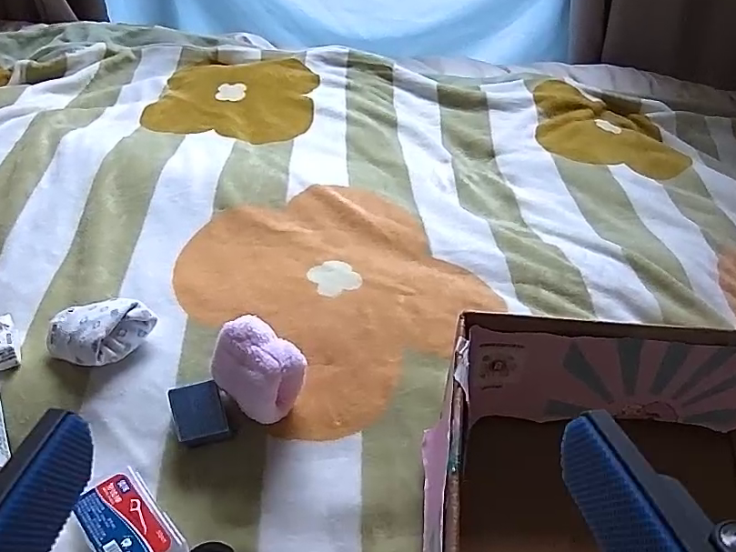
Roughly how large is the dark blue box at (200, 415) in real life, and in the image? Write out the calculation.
Physical size ~ 4.1 cm
Edge pixels: (193, 384), (208, 443)
Size in pixels = sqrt((208 - 193)**2 + (443 - 384)**2) = 61 px
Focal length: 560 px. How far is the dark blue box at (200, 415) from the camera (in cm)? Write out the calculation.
Distance = focal length * physical size / size in pixels = 560 * 4.1 / 61 = 37.6 cm
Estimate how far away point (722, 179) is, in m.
0.615
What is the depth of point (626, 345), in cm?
28.6
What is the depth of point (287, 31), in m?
1.177
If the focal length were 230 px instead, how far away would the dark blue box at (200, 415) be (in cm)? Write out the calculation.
Distance = focal length * physical size / size in pixels = 230 * 4.1 / 61 = 15.5 cm
